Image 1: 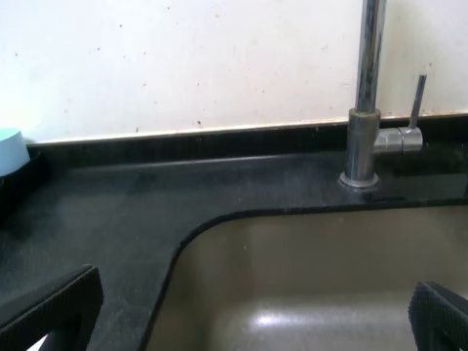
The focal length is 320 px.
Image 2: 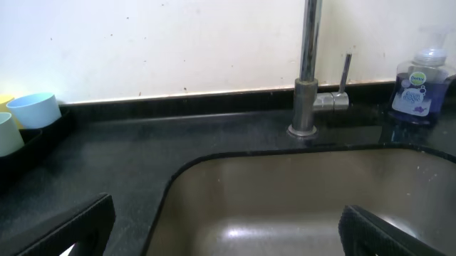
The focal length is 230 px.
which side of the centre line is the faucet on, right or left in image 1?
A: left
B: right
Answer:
B
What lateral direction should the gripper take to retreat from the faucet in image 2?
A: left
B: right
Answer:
A
